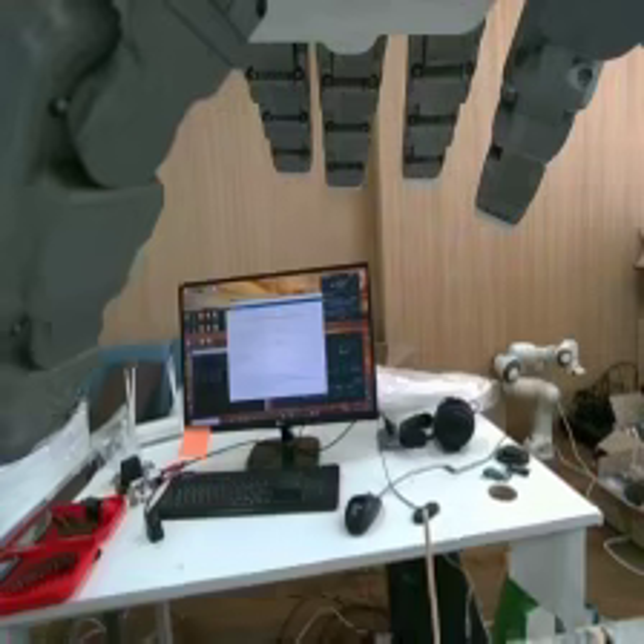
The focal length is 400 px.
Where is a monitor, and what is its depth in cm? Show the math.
Pixel: (283, 352)
Edges: (185, 359), (371, 349)
Apparent size = sqrt((371 - 185)^2 + (359 - 349)^2) = 186 px
Actual size ≈ 52.0 cm
Depth = focal length * actual size / apparent size = 400 * 52.0 / 186 = 111.8 cm
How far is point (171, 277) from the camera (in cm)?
269.9
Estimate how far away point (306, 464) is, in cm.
103.5
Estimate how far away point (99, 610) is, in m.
0.694
